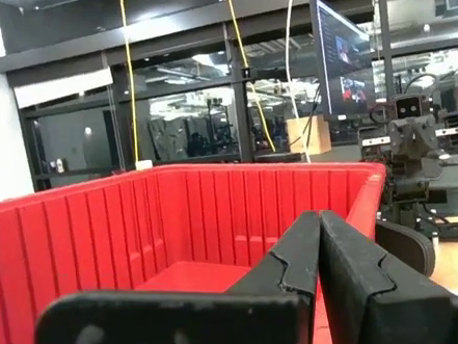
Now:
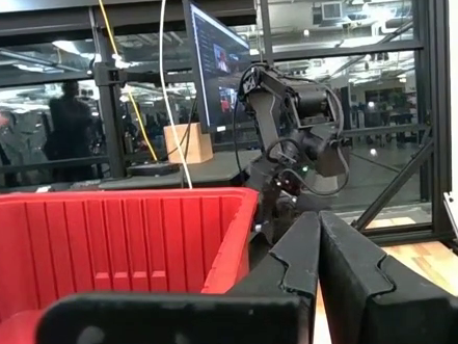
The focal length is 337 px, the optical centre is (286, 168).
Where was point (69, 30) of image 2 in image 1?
[207, 44]
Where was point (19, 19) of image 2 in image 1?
[171, 40]
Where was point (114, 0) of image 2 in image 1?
[245, 13]
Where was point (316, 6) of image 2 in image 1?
out of view
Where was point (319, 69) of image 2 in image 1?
[441, 65]
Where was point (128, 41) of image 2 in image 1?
[252, 51]
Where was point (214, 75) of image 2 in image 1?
[336, 66]
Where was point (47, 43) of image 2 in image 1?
[190, 58]
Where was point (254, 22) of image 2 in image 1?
[372, 19]
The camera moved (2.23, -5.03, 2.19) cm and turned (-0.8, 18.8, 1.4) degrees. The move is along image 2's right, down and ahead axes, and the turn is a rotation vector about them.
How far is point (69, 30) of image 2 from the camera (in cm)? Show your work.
In image 1: (207, 44)
Lens distortion: small
Without the rotation = (207, 44) rotated by (0.8, -18.8, -1.4) degrees = (71, 23)
Disparity in y = 23 - 30 = -7 px, too small to triangulate
Depth by eye ≈ 307.1 cm
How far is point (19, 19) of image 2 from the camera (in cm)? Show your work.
In image 1: (171, 40)
Lens distortion: too large to triangulate
Depth by eye ≈ 305.1 cm
